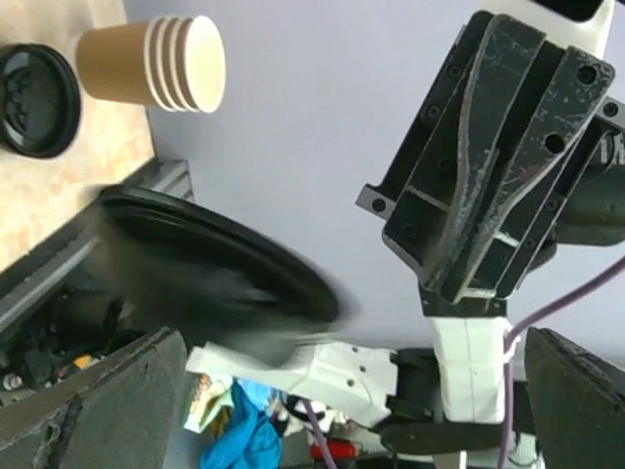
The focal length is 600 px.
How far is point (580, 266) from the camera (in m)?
0.781
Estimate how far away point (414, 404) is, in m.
0.559
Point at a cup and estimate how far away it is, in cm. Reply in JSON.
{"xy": [152, 64], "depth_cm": 54.1}
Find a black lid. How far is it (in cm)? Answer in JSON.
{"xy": [25, 92], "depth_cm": 48.5}
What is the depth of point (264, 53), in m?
0.733
